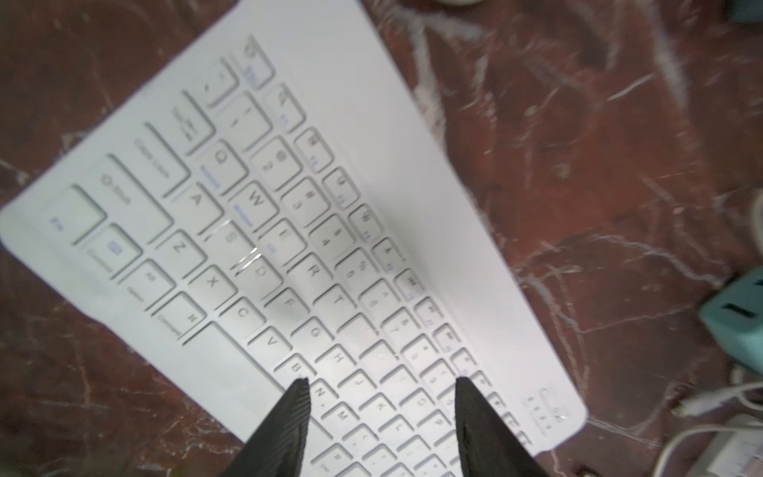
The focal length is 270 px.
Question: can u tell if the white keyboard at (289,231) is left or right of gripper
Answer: Left.

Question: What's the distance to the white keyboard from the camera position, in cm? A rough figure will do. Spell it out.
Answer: Eleven centimetres.

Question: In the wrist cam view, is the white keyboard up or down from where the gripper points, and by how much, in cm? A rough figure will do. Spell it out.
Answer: Up four centimetres.

